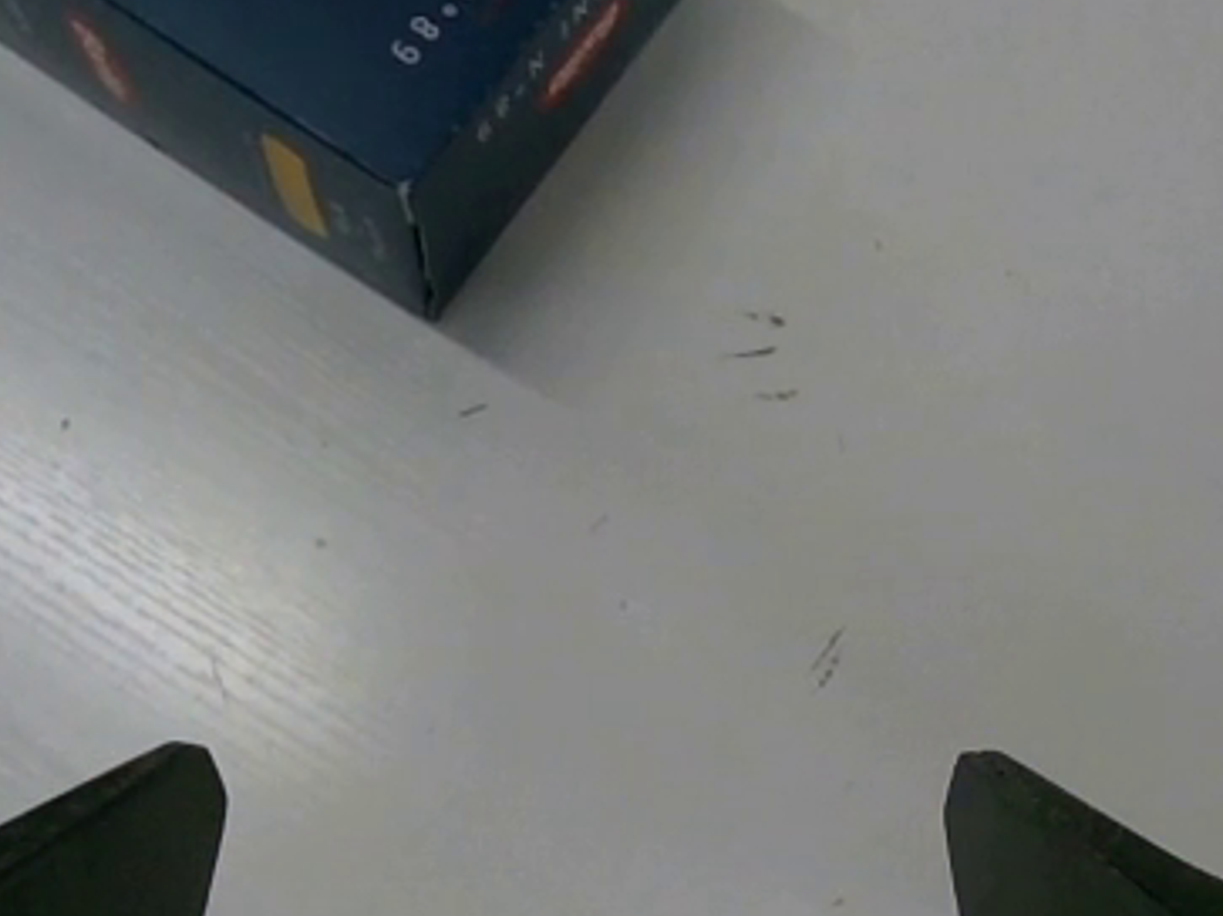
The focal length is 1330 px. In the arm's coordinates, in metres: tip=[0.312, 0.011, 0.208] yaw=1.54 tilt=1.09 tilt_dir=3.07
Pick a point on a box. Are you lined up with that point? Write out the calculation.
Box: pixel (365, 15)
Where the gripper would land if lowered vertically: (540, 845)
Error right in the picture: about -0.046 m
Error up in the picture: about 0.181 m
Picture right, in the arm's axes = (cos(yaw), sin(yaw)) = (cos(1.54), sin(1.54)) = (0.031, 1.000)
Picture up, in the arm's axes = (-sin(yaw), cos(yaw)) = (-1.000, 0.031)
Move = error right * picture right + error up * picture up = -0.046 * (0.031, 1.000) + 0.181 * (-1.000, 0.031) = (-0.182, -0.040) m
Goal = tip + move = (0.312, 0.011) + (-0.182, -0.040) = (0.130, -0.029) m
Length of the move = sqrt((-0.182)^2 + (-0.040)^2) = 0.186 m
Lined up (within 0.02 m)? 0.186 >= 0.02, so no
